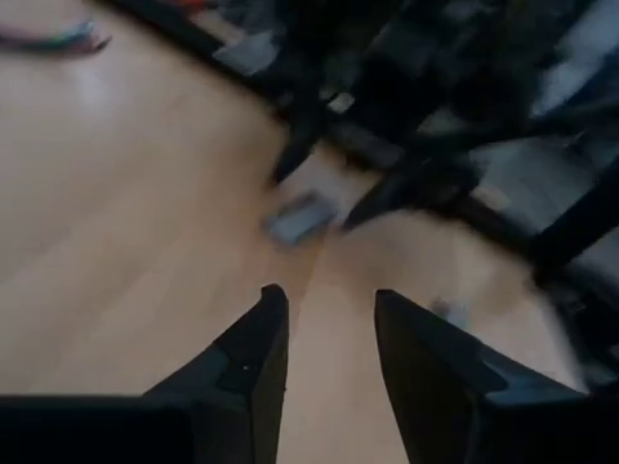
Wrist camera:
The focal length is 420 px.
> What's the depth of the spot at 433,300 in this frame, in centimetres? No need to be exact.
Roughly 33 centimetres.
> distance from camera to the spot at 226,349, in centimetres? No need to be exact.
Its depth is about 7 centimetres.
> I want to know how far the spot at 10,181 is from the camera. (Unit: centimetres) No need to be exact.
22 centimetres, roughly.
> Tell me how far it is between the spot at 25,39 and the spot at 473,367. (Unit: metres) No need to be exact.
About 0.39 metres, straight-line.
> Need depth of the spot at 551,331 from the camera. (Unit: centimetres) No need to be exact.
I'd say 40 centimetres.
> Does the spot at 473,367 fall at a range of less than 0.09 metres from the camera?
Yep.
